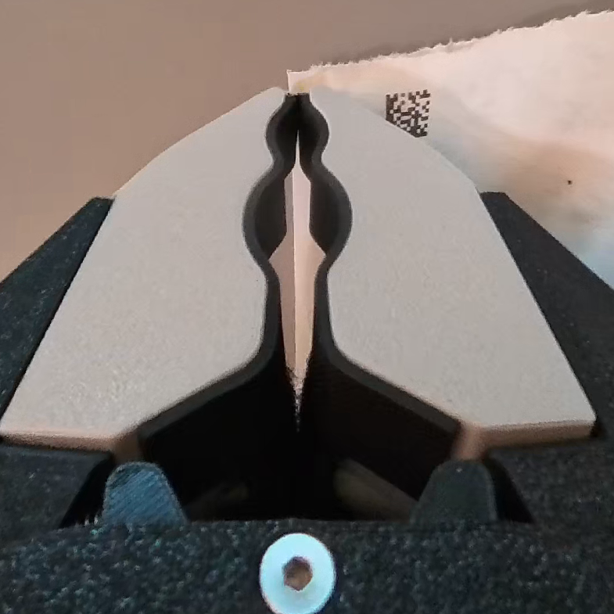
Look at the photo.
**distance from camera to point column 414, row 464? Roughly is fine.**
3 inches

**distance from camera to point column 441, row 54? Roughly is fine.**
5 inches

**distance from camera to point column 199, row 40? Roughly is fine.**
6 inches

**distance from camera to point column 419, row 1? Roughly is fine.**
5 inches

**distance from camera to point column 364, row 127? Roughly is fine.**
4 inches

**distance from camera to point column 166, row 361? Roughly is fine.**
3 inches

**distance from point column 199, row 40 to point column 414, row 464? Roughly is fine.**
5 inches

